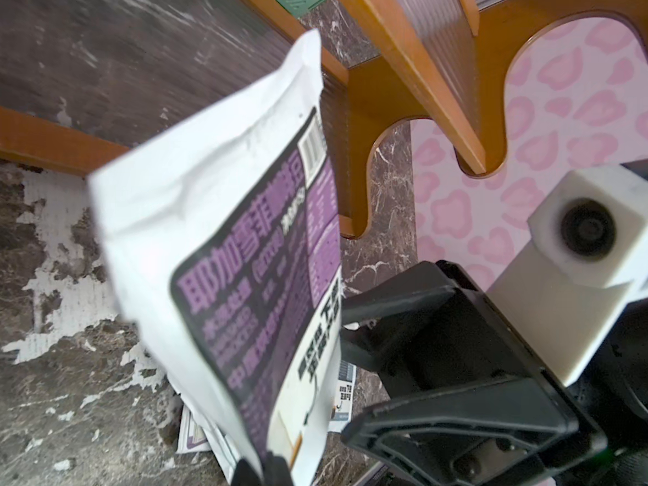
the point at 57,2 further than 10 centimetres from cam
Format: JSON

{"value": true}

Give me the depth of the point at 503,340. Give it in centimeters. Format: JSON

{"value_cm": 17.0}

Is the camera more than 44 centimetres away from the point at 75,83? Format: JSON

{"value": false}

Please identify which of the point at 596,330 and the point at 509,292 is nearest the camera. Format: JSON

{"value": "point at 596,330"}

